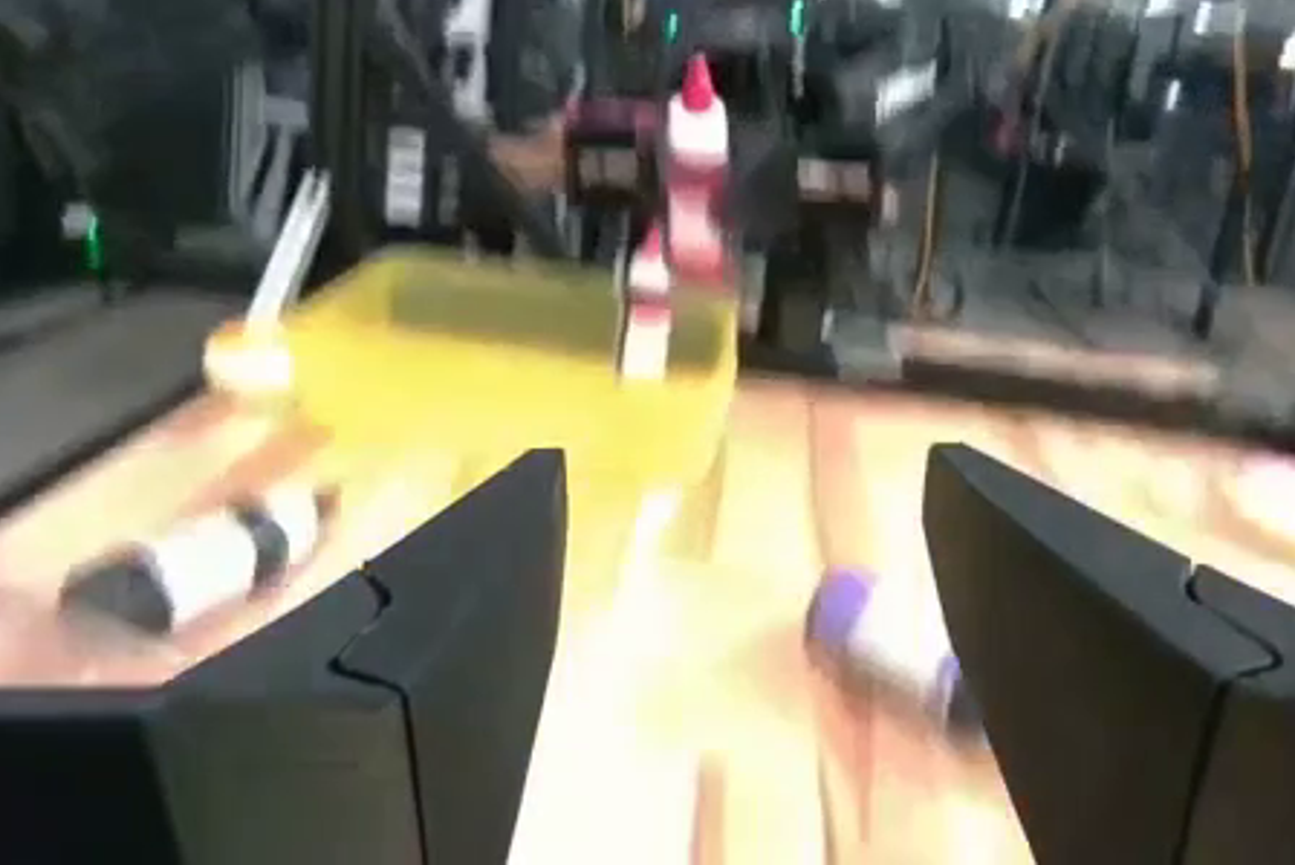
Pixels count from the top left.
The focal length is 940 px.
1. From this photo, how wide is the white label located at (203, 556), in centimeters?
3.6 centimeters.
